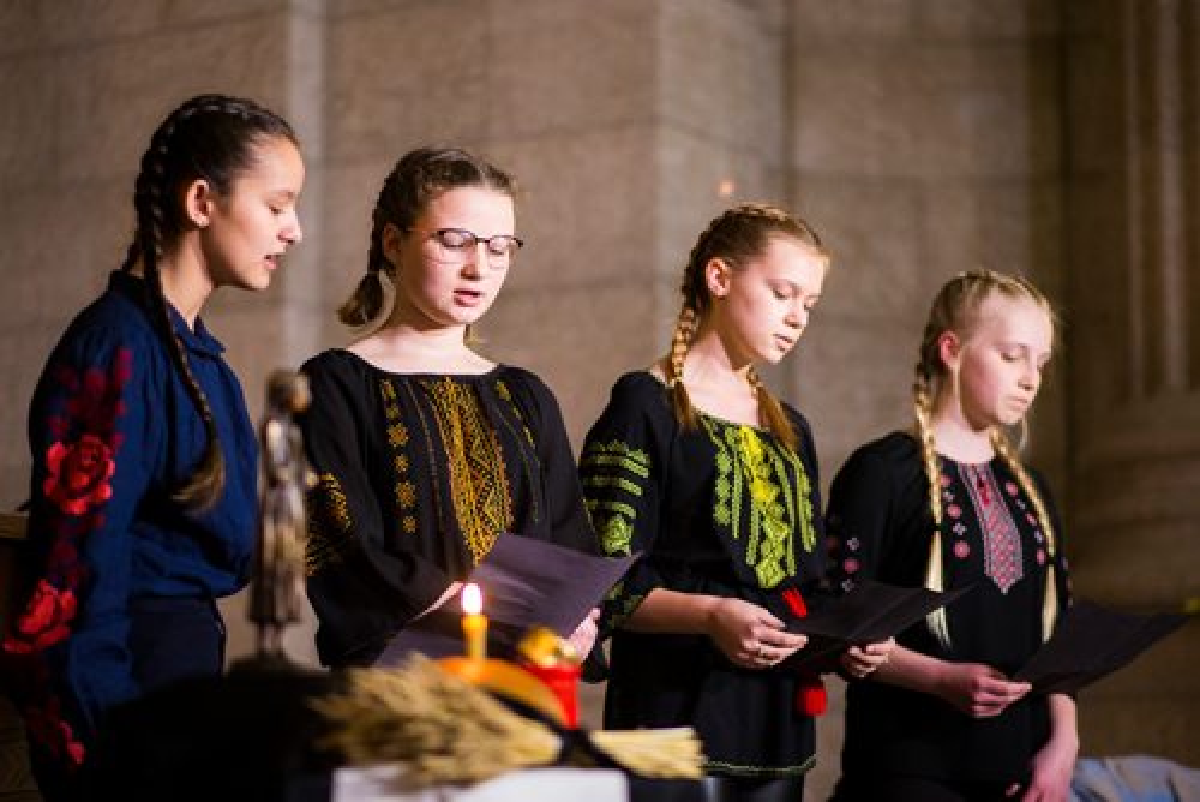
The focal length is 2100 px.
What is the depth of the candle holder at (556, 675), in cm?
224.4
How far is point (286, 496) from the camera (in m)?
2.006
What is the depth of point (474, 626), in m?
2.176
